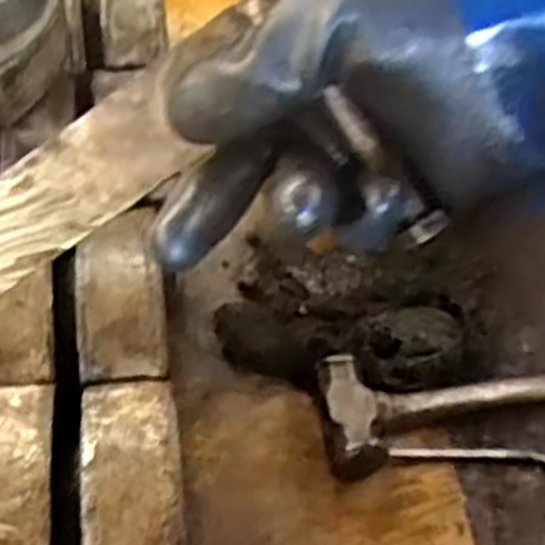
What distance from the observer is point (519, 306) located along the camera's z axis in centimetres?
91.4

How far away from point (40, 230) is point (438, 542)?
519 mm

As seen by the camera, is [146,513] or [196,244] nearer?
[196,244]

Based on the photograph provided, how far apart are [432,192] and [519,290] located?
0.645 meters

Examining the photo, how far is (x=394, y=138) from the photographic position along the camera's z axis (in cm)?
29.4

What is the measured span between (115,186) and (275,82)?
76mm

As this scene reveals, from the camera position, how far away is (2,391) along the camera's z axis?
0.586 meters

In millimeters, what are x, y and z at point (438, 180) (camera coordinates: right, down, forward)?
(53, -29, 295)

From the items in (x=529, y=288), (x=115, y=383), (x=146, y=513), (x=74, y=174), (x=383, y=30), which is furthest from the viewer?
(x=529, y=288)

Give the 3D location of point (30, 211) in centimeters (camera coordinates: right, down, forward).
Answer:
(-8.7, -2.2, 32.5)

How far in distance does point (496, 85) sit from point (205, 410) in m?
0.568

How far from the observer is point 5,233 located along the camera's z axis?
32.8 cm

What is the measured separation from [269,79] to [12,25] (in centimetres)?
49.4

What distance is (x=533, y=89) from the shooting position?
10.57 inches

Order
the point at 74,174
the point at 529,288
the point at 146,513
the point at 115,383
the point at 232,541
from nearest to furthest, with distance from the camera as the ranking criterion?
the point at 74,174 < the point at 146,513 < the point at 115,383 < the point at 232,541 < the point at 529,288

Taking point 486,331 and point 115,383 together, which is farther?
point 486,331

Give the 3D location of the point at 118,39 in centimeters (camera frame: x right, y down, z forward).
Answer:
(-14.4, -21.8, 84.6)

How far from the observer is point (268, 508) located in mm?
739

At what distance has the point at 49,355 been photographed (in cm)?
60.7

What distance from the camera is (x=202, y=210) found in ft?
0.942

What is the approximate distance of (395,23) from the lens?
0.263 m

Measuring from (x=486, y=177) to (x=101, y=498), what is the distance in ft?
1.093

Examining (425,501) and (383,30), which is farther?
(425,501)
